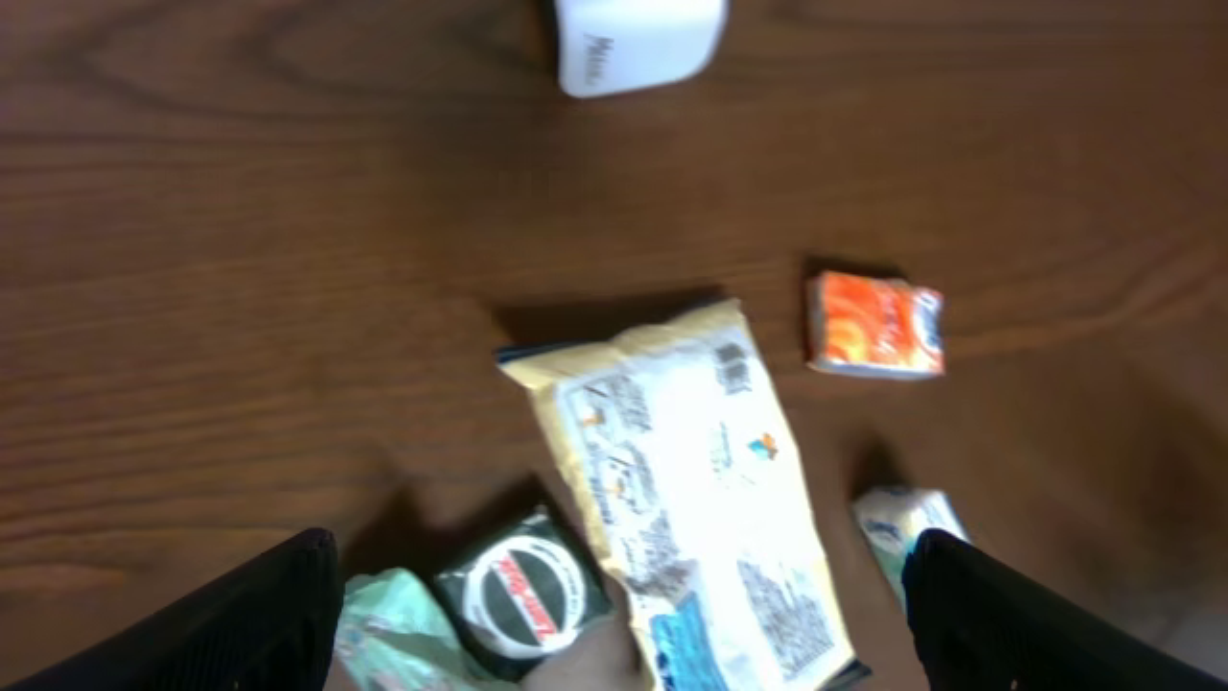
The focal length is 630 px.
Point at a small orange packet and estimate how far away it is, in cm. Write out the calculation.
Position in the image: (875, 338)
Endpoints: (810, 325), (937, 325)
Apparent size = 937 - 810 = 127 px
Actual size ≈ 7.0 cm
Depth = focal length × actual size / apparent size = 630 × 7.0 / 127 = 34.7 cm
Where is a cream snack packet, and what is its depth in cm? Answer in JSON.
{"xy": [655, 402], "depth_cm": 28.1}
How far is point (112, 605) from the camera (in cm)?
28.0
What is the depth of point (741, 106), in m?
0.38
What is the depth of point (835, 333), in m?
0.33
